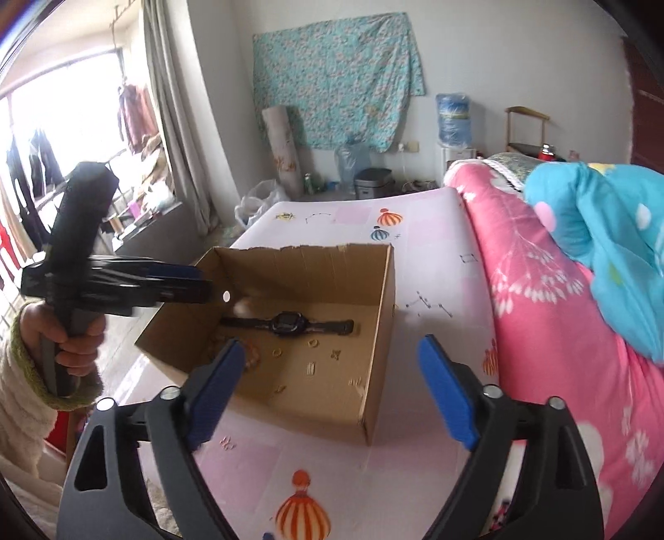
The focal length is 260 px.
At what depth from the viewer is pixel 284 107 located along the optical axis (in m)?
1.65

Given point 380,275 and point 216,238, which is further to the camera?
point 216,238

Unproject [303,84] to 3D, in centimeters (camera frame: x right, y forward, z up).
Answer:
(-19.2, 159.0, 150.1)

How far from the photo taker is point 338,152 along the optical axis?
69.59 inches

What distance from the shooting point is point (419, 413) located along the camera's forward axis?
24.8cm

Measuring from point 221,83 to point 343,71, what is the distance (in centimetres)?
90.6

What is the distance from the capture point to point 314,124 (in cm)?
181.6

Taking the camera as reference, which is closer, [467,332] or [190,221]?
[467,332]

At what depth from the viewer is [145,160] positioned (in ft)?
5.13

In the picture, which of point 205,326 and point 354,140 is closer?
point 205,326

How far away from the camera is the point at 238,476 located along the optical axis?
219mm

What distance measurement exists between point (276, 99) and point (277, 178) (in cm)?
70.7

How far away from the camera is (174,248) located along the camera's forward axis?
4.820ft

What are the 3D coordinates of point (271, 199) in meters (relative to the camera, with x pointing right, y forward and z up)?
(-0.405, 1.722, 0.536)

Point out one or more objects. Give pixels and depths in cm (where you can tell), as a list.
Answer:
- open cardboard box (380, 316): 23.2 cm
- blue plush toy (602, 233)
- pink quilt (540, 324): 25.3 cm

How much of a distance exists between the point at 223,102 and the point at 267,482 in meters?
2.02

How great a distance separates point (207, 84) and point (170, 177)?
0.76 meters

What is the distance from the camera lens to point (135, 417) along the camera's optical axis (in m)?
0.06
